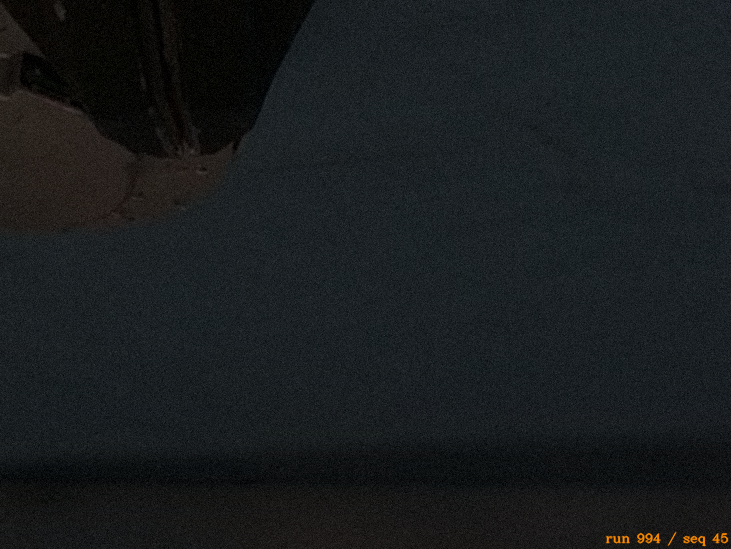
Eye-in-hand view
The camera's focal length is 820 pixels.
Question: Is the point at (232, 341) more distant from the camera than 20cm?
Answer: yep

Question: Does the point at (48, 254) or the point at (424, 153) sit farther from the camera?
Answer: the point at (48, 254)

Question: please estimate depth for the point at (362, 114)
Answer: 20.6cm

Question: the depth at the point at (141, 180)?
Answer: 13.7cm

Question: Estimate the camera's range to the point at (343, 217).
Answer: 25.4cm

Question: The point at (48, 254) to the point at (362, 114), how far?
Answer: 14.9cm

